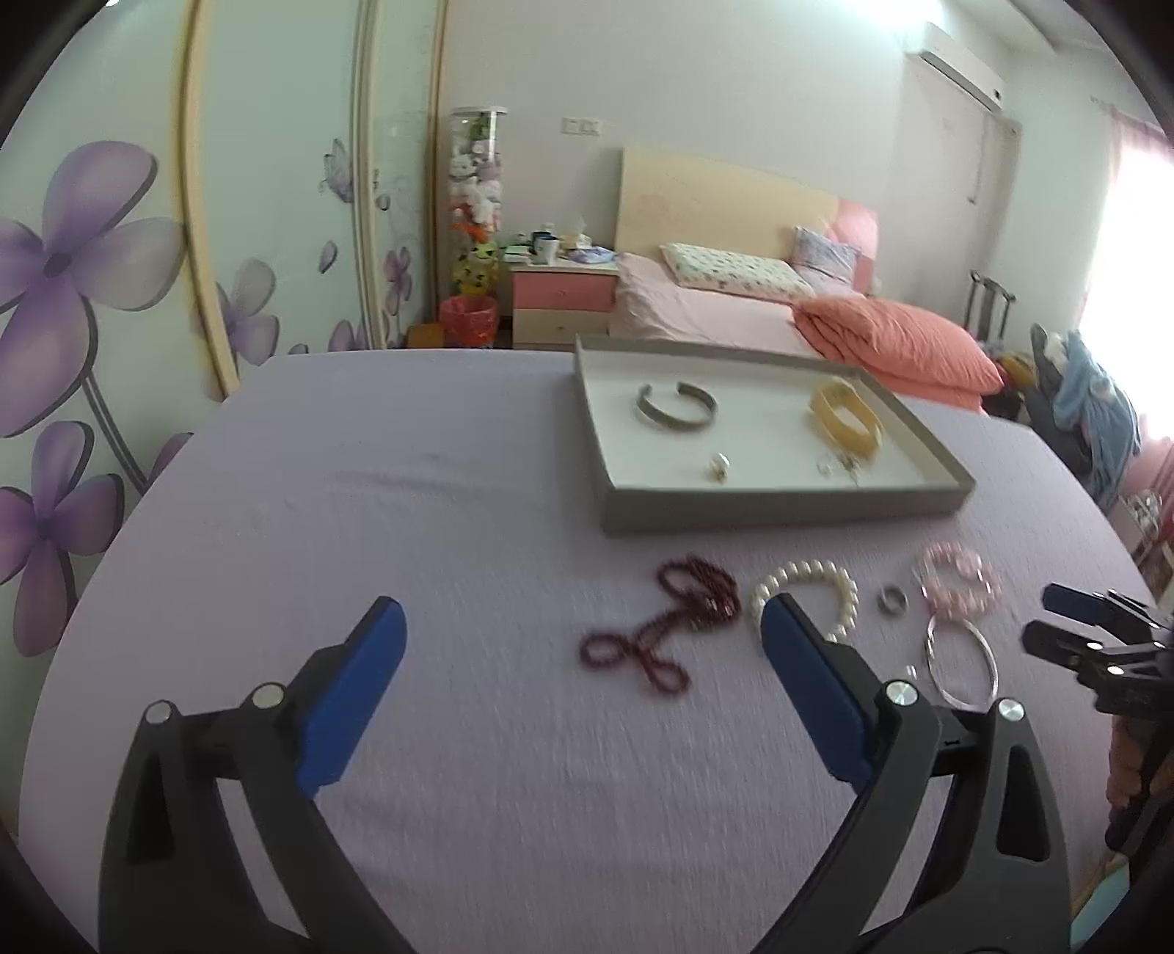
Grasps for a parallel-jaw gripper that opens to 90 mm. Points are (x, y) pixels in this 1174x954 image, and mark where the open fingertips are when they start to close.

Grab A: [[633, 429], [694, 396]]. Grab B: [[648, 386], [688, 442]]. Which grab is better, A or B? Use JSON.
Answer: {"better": "B", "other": "blocked"}

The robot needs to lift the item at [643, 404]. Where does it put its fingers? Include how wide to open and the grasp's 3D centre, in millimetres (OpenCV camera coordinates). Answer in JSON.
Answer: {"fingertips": [[628, 429], [691, 416]], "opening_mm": 61, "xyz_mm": [59, -44, 347]}

